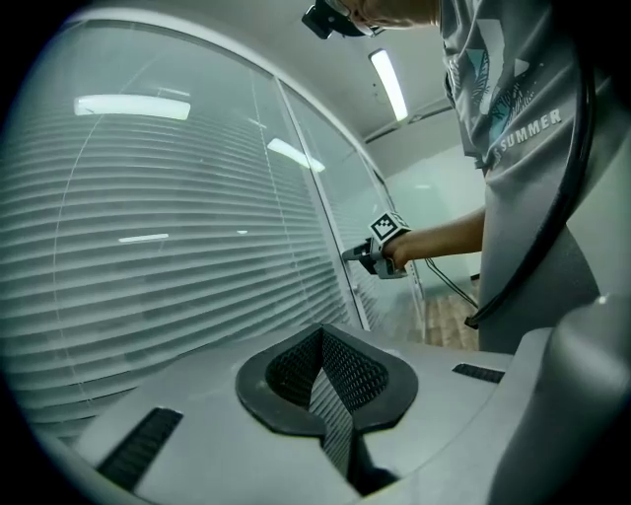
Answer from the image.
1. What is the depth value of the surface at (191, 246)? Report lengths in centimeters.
20.9cm
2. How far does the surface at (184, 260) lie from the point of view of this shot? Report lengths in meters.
0.195m
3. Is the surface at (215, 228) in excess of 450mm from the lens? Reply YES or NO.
NO
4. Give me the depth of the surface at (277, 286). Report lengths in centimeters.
32.3cm
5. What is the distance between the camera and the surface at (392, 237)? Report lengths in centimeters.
31.0cm
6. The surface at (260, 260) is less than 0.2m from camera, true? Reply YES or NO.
NO
